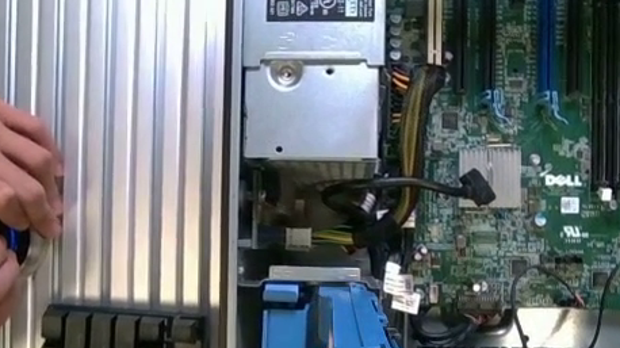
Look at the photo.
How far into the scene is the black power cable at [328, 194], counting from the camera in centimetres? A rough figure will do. approximately 34 cm
